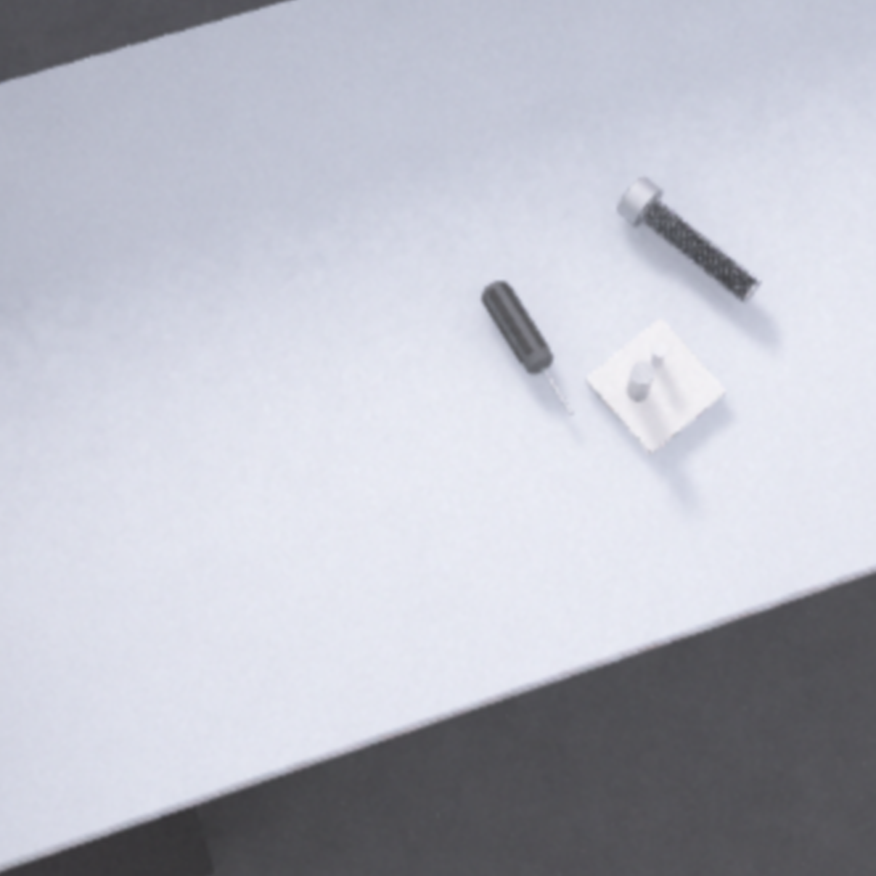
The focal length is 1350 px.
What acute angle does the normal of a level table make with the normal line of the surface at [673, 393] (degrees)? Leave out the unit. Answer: 0
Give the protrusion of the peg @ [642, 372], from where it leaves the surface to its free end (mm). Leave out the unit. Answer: 37
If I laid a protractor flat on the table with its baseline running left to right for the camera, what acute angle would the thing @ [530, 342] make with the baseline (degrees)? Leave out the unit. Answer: 60
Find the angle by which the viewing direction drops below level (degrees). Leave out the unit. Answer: 73
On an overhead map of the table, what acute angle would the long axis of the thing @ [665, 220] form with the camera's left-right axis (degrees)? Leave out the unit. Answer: 42
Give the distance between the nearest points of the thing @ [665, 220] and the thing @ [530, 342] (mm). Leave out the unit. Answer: 90
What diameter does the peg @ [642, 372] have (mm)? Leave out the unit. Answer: 16
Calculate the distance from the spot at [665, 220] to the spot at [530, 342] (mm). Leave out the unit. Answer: 126
